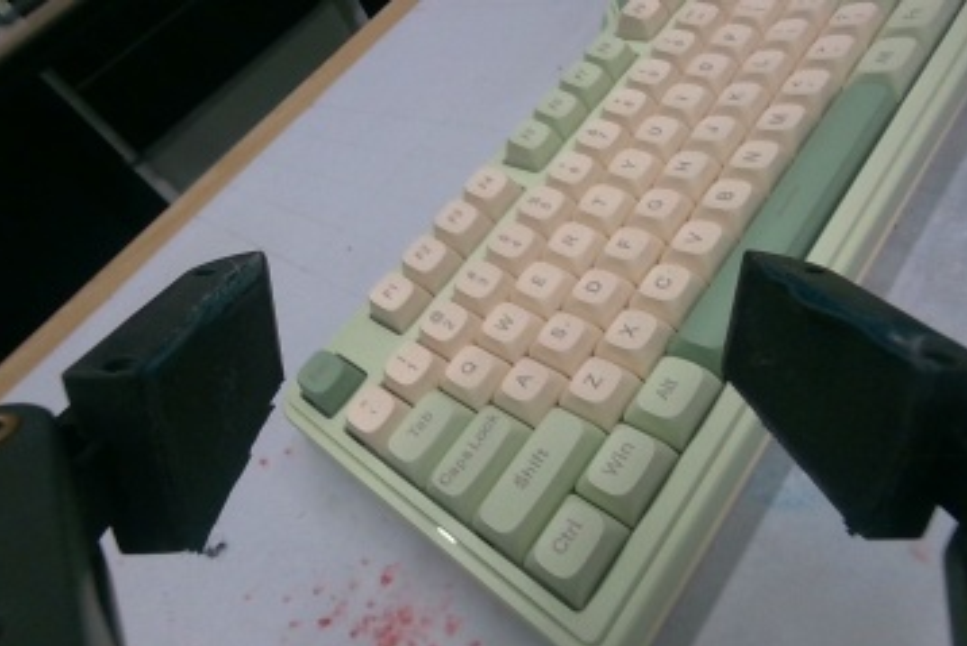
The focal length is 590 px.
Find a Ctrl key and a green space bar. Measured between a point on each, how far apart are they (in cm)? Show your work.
Ctrl key: pixel (579, 547), depth ~ 14.0 cm
Green space bar: pixel (800, 204), depth ~ 17.3 cm
Offset in the image plane ~ 11.4 cm
Depth offset = 17.3 - 14.0 = 3.3 cm
Total distance = sqrt(offset in the image plane**2 + depth offset**2) = sqrt(11.4**2 + 3.3**2) = 11.9 cm
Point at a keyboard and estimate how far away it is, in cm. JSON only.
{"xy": [514, 395], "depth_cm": 17.1}
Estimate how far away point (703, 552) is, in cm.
15.0
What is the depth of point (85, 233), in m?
1.503
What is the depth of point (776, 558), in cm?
14.7
